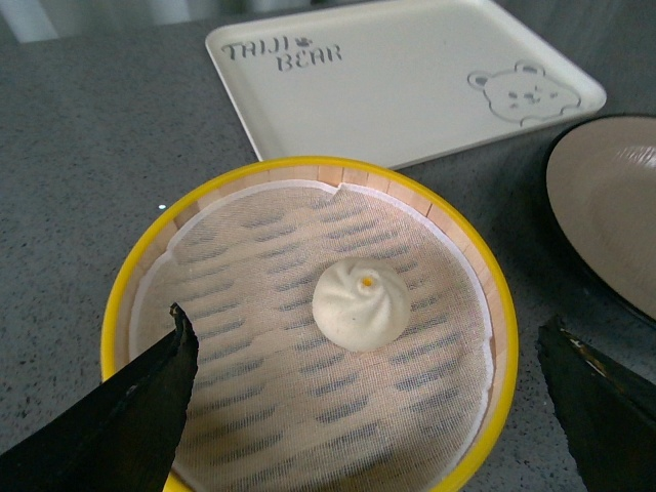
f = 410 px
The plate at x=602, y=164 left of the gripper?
no

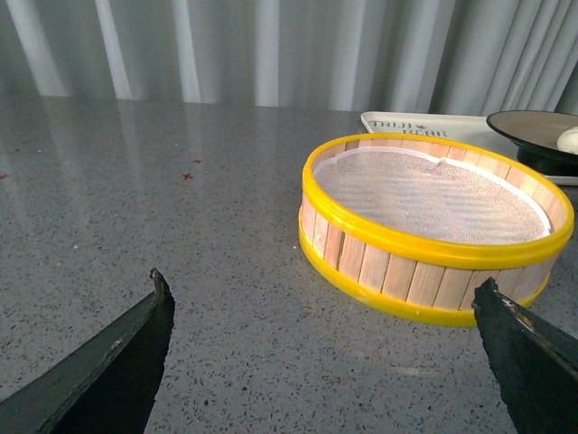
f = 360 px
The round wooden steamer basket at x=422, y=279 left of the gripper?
no

